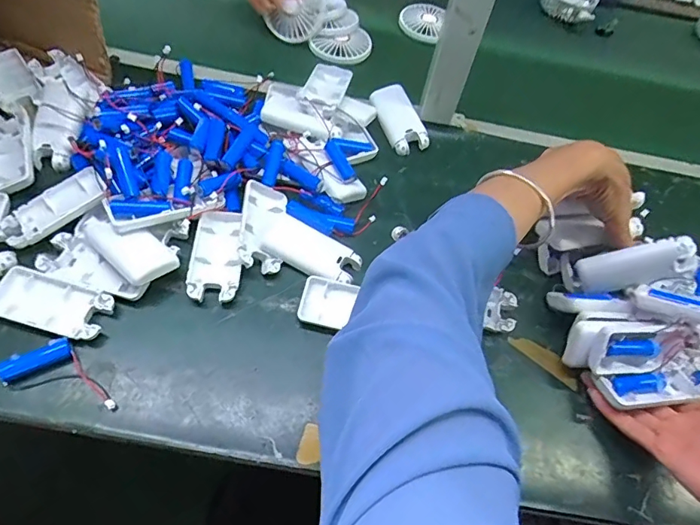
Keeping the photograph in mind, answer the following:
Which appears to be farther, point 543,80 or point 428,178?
point 543,80

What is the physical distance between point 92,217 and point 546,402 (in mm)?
437

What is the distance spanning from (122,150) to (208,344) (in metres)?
0.197

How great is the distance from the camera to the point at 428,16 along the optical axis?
27.89 inches

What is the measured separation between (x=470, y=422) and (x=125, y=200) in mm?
365

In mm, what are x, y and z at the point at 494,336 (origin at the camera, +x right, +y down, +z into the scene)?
(135, 69, 445)

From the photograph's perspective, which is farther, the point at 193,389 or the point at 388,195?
the point at 388,195

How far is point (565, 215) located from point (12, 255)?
0.496 m

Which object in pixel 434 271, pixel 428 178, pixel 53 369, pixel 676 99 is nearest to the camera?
pixel 434 271

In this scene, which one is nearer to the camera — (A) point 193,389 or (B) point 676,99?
(A) point 193,389

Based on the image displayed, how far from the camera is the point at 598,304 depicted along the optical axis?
0.427m

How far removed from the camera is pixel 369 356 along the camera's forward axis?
22.5 cm

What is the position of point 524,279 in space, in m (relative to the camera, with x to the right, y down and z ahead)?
(0.175, 0.017, 0.480)

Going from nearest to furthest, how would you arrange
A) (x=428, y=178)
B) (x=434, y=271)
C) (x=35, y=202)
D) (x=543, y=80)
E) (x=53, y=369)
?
(x=434, y=271), (x=53, y=369), (x=35, y=202), (x=428, y=178), (x=543, y=80)

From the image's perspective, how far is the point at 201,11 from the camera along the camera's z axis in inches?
29.04

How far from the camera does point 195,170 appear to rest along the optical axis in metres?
0.472

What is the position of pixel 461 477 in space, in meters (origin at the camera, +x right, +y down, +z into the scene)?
(0.039, 0.076, 0.168)

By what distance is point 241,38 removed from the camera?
0.744m

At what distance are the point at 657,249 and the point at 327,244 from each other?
29.1 centimetres

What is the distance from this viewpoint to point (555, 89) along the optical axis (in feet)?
2.736

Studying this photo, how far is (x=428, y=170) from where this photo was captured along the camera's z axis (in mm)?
545

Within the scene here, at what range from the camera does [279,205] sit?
0.487 metres

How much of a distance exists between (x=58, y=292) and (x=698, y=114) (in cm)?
84.1
